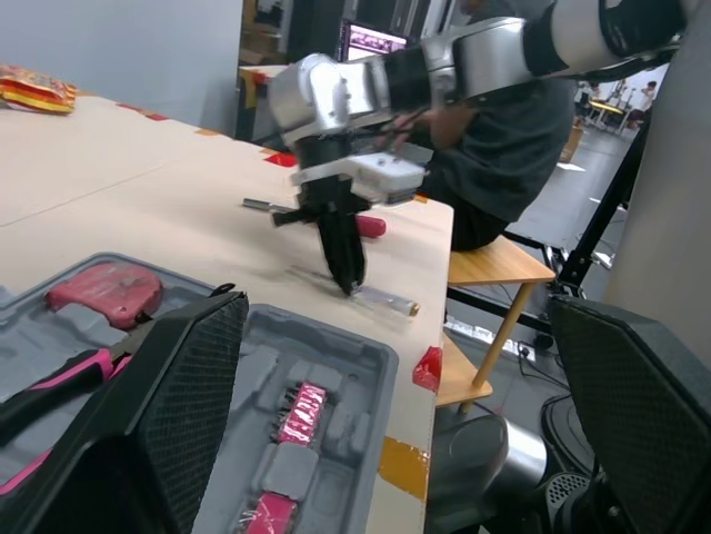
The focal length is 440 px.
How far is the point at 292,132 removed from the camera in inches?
14.02

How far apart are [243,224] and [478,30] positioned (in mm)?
296

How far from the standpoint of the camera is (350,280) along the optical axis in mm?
402

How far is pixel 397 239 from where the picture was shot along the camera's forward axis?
0.549 meters

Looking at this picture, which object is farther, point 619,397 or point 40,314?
point 40,314

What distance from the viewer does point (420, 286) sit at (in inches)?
18.17

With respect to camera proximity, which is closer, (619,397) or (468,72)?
(619,397)

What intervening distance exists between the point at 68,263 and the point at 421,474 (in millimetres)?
318

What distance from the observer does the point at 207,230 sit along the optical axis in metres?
0.453

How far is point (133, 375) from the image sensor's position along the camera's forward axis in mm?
63

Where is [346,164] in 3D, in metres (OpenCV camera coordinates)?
(-0.010, -0.083, 0.352)

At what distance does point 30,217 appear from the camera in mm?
404

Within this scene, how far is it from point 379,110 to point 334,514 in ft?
0.967

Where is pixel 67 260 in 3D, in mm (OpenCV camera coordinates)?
(-240, -5, 358)

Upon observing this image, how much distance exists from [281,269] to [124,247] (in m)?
0.141

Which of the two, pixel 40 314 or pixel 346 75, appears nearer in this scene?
pixel 40 314

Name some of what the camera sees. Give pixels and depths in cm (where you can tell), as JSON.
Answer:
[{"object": "wooden stool", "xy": [494, 260], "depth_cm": 109.4}, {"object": "seated person", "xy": [490, 134]}]

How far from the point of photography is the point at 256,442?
0.239 meters
